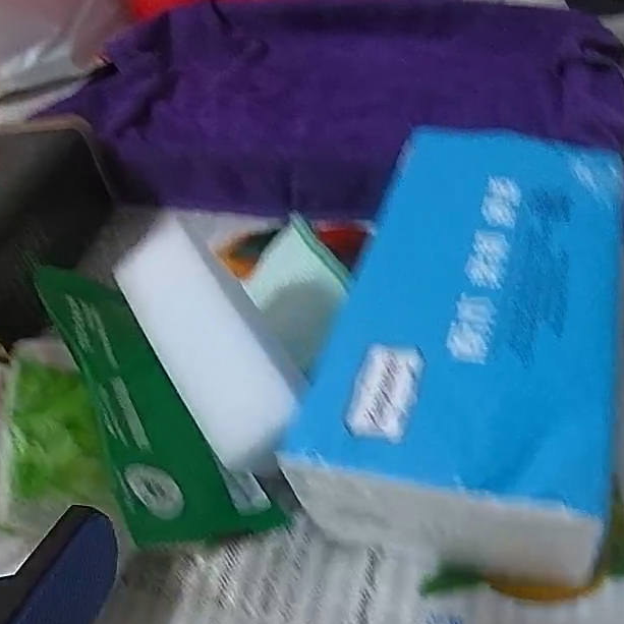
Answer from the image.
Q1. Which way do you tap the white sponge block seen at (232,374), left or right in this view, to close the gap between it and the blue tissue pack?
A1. Right

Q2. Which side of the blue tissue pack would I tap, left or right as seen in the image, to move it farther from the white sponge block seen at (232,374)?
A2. Left

